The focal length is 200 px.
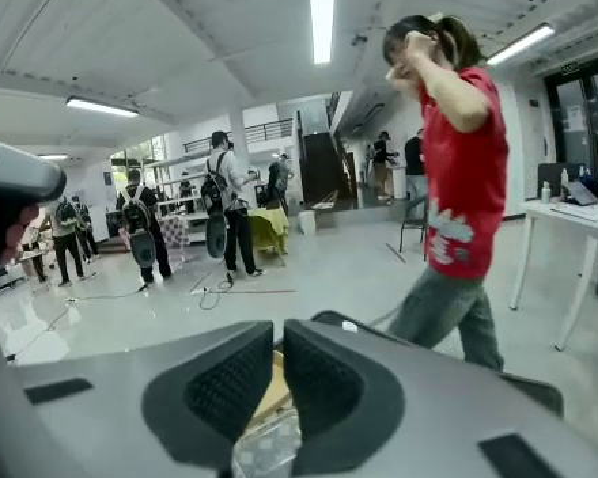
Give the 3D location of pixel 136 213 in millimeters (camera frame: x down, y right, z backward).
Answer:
(-268, -1918, -1975)

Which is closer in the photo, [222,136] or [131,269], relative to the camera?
[222,136]

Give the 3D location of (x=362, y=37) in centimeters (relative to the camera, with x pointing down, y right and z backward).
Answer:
(-216.1, 76.9, -161.2)

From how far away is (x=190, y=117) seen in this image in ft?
11.505

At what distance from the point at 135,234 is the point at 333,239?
9.356 feet

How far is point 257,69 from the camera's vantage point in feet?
8.327

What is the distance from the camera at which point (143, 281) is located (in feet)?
7.820

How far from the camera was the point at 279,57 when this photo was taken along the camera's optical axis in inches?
90.82

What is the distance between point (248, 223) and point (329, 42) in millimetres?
2140

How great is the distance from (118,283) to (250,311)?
2.299 meters

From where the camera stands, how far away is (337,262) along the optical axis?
2505 millimetres

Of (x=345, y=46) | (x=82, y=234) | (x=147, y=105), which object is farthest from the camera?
(x=82, y=234)

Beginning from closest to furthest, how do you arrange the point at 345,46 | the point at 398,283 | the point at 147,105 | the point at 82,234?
1. the point at 398,283
2. the point at 345,46
3. the point at 147,105
4. the point at 82,234

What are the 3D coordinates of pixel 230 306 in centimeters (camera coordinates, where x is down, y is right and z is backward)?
(64.5, -63.3, -183.0)

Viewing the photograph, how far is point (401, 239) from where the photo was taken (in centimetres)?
246.6

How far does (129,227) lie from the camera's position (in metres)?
1.997

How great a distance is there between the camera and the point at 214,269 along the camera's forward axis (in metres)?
2.697

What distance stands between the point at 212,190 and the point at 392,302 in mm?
1929

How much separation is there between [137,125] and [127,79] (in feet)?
6.300

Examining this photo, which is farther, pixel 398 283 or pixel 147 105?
pixel 147 105

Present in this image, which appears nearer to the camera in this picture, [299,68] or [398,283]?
[398,283]

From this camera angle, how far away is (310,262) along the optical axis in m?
2.614

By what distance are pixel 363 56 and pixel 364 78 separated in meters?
0.706
